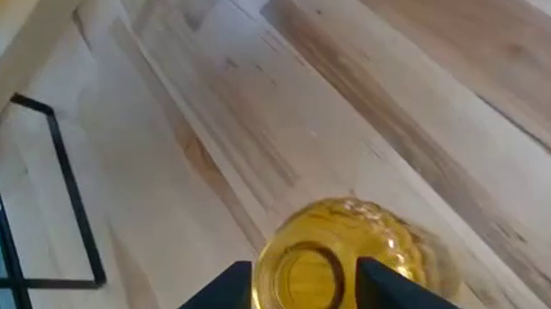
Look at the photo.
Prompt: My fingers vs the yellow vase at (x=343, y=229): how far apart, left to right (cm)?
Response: right 1.4 cm

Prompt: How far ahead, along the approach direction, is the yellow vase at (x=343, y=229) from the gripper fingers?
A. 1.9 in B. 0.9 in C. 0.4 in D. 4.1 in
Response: B. 0.9 in

